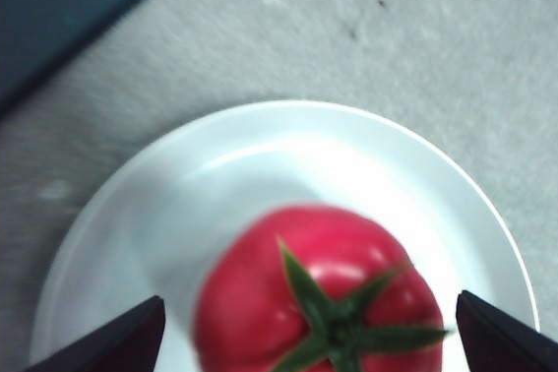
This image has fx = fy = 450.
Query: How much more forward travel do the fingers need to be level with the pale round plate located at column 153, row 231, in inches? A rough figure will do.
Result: 2 inches
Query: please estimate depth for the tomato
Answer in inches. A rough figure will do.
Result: 5 inches
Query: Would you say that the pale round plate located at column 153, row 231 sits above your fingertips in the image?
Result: yes
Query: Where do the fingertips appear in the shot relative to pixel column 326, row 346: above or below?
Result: above
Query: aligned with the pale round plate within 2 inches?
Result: no
